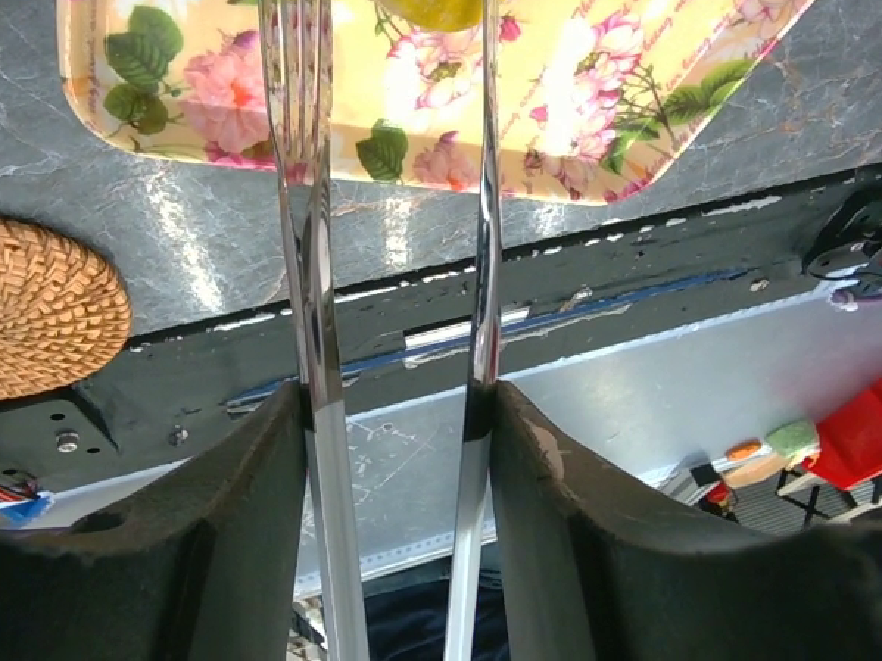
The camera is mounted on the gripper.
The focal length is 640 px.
Input: The tray seen at (636,31) closer than 7.1 cm to the fingertips? Write 1 for yes and 0 for no.
Output: 0
